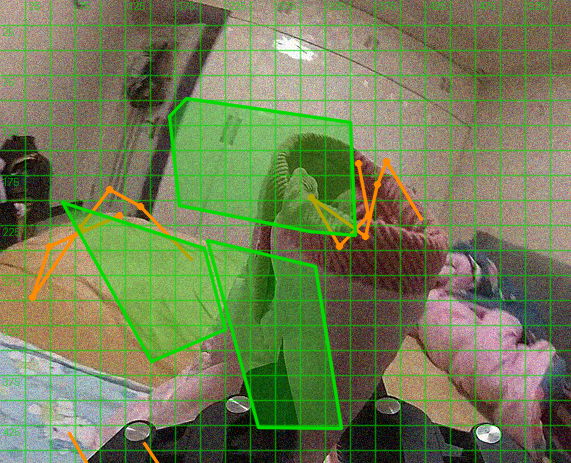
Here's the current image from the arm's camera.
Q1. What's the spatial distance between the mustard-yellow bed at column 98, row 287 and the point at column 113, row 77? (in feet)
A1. 9.2

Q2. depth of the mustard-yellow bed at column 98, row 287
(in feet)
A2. 2.6

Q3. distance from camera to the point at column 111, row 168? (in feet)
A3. 9.1

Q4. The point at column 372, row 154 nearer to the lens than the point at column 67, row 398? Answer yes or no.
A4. no

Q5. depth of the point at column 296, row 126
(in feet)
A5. 8.2

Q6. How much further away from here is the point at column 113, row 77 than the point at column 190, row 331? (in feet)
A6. 6.2

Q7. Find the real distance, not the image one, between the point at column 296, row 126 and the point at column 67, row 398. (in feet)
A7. 7.9

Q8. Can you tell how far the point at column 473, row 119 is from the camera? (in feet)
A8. 8.7

